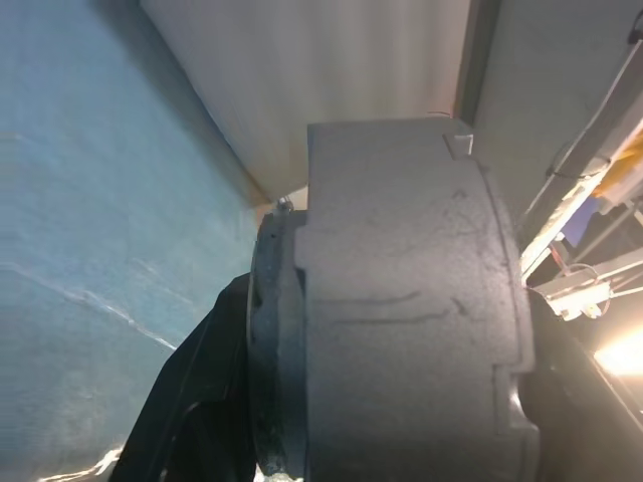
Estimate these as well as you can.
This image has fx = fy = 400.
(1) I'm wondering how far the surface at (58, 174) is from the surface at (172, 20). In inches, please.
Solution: 12.6 in.
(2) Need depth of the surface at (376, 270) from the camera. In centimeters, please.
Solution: 6.1 cm.
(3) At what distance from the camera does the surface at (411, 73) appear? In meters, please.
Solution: 0.668 m.
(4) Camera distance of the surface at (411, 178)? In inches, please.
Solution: 2.7 in.
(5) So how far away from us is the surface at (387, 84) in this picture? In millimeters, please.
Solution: 673 mm.
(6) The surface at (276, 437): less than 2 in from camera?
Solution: No.
